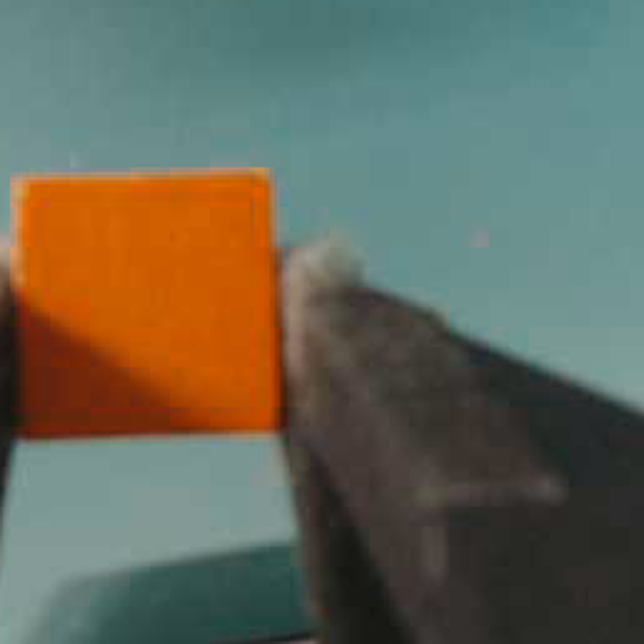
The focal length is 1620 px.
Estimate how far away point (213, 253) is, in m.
0.146
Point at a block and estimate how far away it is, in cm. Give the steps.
Location: (148, 303)
Edges: (143, 175), (150, 435)
Size in pixels = √((150 - 143)² + (435 - 175)²) = 260 px
Actual size ≈ 2.3 cm
Distance = focal length × actual size / size in pixels = 1620 × 2.3 / 260 = 14.3 cm
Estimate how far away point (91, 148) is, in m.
0.320
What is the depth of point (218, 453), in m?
0.314
